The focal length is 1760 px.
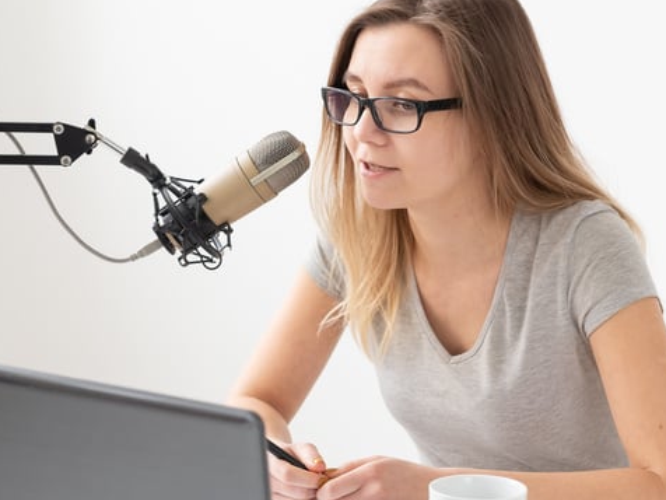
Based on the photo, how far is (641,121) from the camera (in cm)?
311

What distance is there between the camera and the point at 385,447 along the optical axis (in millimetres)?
3463

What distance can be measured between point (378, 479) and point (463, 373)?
0.39 meters

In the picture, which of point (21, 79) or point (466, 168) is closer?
point (466, 168)

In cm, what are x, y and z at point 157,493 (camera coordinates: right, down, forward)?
(-13, 18, 131)

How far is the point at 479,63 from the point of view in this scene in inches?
81.4

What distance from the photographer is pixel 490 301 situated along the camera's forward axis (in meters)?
2.12

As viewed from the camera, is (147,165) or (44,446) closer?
(44,446)

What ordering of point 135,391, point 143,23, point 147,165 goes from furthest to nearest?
point 143,23 → point 147,165 → point 135,391

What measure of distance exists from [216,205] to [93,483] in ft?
1.24

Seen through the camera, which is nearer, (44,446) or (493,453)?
(44,446)

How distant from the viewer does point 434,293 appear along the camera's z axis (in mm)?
2163

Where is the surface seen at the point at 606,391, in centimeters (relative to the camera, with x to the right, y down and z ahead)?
(31, 16, 201)

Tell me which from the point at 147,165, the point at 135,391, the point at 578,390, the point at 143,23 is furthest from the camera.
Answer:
the point at 143,23

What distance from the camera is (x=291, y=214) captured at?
11.4 feet

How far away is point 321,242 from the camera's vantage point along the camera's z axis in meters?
2.26

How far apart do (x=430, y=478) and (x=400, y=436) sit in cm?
164

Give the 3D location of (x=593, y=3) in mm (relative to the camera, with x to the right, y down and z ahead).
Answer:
(458, -433, 3115)

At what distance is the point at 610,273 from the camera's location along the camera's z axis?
2019mm

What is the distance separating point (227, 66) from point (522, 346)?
158 centimetres

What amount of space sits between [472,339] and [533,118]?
0.28 meters

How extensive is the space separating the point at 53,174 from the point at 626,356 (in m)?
2.07

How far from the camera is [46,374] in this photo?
1.33 metres
